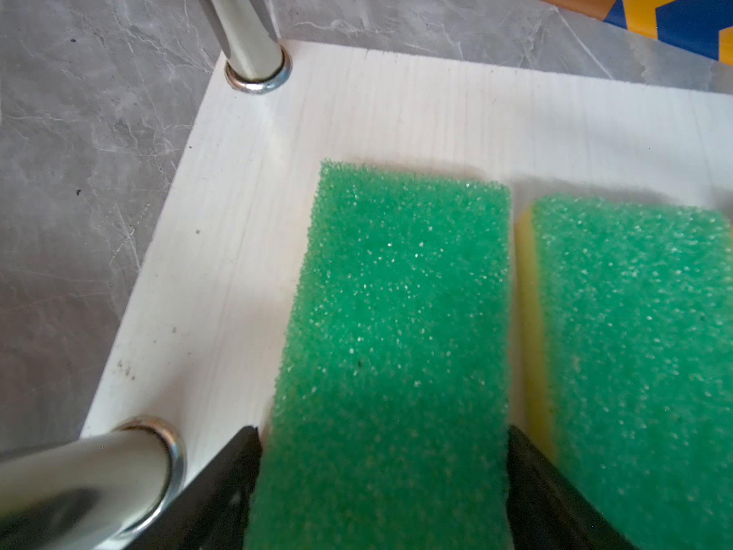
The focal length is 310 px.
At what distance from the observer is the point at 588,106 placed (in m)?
0.140

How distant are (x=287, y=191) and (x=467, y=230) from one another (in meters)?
0.075

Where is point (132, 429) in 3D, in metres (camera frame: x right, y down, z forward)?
(-0.073, 0.045, 0.102)

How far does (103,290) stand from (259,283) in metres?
0.131

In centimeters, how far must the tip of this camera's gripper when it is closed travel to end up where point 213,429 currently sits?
5.5

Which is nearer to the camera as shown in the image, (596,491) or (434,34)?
(596,491)

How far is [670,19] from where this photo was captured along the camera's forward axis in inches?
9.73

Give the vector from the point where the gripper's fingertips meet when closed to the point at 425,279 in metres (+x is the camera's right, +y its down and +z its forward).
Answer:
(0.014, -0.047, 0.002)

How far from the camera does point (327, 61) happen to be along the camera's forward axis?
0.150 meters

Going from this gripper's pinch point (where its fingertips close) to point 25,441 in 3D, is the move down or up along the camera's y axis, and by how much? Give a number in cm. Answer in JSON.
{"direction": "down", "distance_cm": 3.0}

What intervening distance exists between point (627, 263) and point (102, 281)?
0.845ft

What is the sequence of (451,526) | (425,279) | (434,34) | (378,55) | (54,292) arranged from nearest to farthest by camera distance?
(451,526), (425,279), (378,55), (54,292), (434,34)

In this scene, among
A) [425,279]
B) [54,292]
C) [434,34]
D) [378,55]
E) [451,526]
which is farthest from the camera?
[434,34]

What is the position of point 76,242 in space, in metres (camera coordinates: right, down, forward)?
(-0.175, -0.019, 0.197)

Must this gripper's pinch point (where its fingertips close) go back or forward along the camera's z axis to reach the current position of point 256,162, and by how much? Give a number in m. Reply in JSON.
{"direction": "forward", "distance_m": 0.039}

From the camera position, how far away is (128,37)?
0.804ft

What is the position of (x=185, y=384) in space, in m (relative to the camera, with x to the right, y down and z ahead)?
(-0.061, 0.035, 0.110)

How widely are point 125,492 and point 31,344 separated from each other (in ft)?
0.512

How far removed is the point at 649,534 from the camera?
3.05 inches

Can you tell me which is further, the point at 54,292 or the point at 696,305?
the point at 54,292

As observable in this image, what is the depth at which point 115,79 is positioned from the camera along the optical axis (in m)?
0.233

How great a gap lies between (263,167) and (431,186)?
73 millimetres

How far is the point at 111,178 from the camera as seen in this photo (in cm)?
21.0

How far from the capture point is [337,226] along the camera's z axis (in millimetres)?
104

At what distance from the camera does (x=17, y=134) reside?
0.723 feet

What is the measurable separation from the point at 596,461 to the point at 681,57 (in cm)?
32.9

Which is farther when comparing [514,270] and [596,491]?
[514,270]
